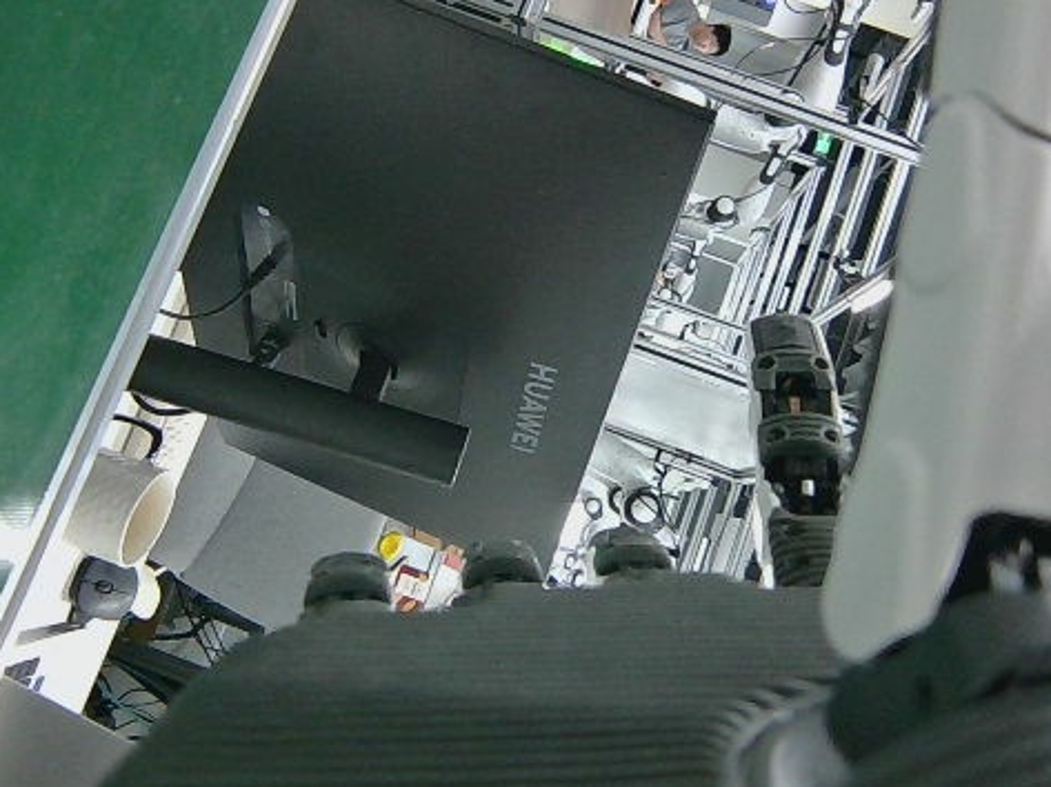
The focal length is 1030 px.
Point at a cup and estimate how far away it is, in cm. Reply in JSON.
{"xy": [118, 519], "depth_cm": 81.2}
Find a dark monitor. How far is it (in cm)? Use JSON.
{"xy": [474, 190], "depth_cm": 57.0}
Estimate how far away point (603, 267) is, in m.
0.579
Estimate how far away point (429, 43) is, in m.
0.517
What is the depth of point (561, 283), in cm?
59.9
